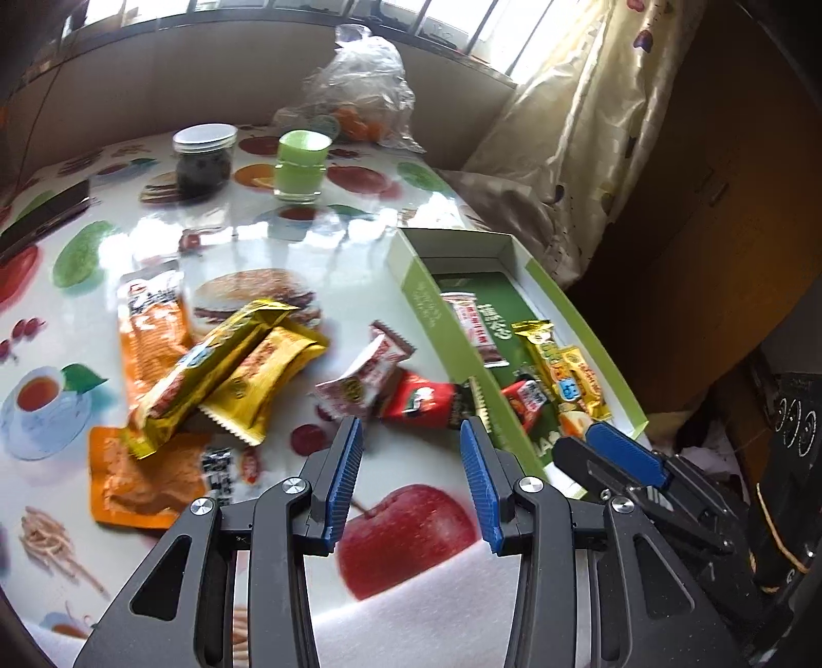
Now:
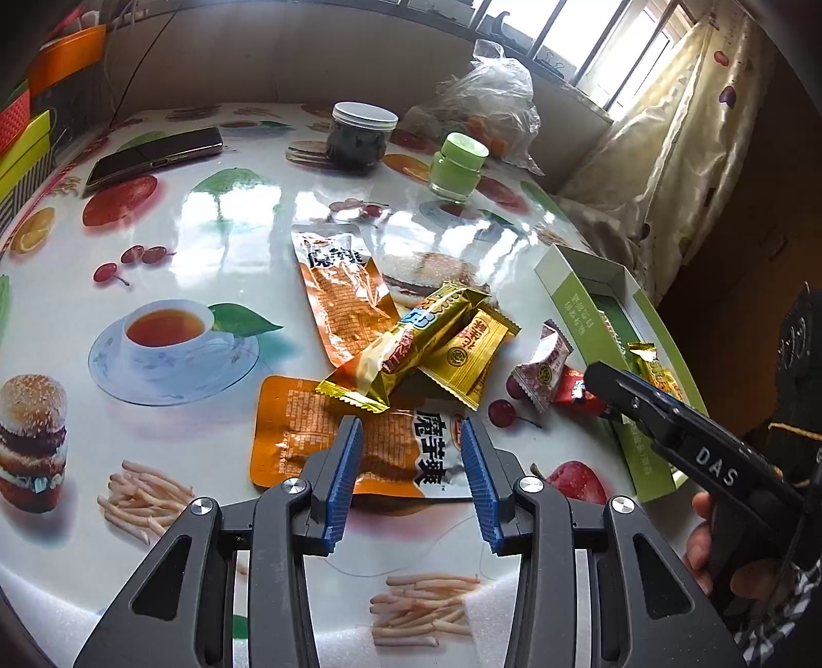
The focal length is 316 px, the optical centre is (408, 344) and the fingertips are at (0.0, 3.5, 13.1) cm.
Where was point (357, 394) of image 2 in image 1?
[140, 439]
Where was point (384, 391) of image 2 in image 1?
[158, 435]
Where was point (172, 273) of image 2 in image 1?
[42, 341]
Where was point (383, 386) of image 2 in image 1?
[156, 430]
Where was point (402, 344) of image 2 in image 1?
[171, 387]
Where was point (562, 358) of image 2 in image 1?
[388, 366]
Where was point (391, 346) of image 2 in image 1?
[162, 390]
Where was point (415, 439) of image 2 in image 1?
[201, 476]
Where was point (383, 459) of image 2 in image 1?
[175, 497]
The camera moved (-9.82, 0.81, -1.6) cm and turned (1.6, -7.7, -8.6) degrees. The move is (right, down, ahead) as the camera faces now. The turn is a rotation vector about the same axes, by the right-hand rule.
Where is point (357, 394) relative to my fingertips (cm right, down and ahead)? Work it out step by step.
Match in image 1: (140, 439)
Lens distortion: too large to triangulate
Depth by eye: about 13.9 cm
Right of the camera = (x - centre x) * depth / focal length = (357 - 408) * 13.9 / 316 = -2.2 cm
Down from the camera = (y - centre y) * depth / focal length = (394 - 344) * 13.9 / 316 = 2.2 cm
From the fingertips = (right, down, depth) - fingertips = (-2.2, 2.2, 13.9) - (0.0, 3.5, 13.1) = (-2.2, -1.3, 0.8) cm
If I closed now, would that point be between the fingertips? maybe
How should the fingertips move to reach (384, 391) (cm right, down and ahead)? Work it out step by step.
Match in image 1: (158, 435)
Lens distortion: too large to triangulate
Depth by eye: about 14.1 cm
Right of the camera = (x - centre x) * depth / focal length = (384 - 408) * 14.1 / 316 = -1.1 cm
Down from the camera = (y - centre y) * depth / focal length = (391 - 344) * 14.1 / 316 = 2.1 cm
From the fingertips = (right, down, depth) - fingertips = (-1.1, 2.1, 14.1) - (0.0, 3.5, 13.1) = (-1.1, -1.4, 1.0) cm
If I closed now, would that point be between the fingertips? maybe
